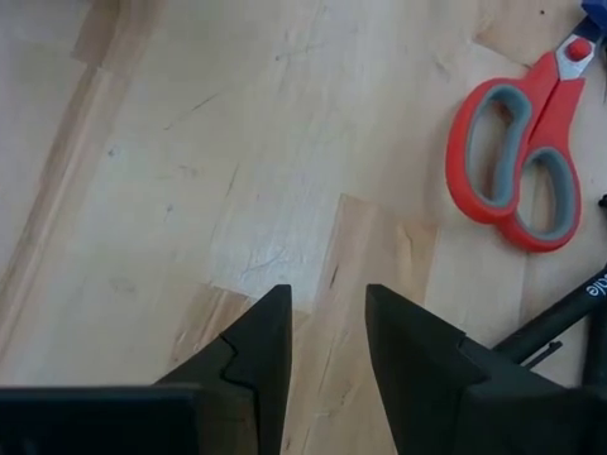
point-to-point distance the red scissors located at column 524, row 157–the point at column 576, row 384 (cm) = 9.7
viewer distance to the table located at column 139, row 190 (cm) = 14.2
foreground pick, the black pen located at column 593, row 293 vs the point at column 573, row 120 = black pen located at column 593, row 293
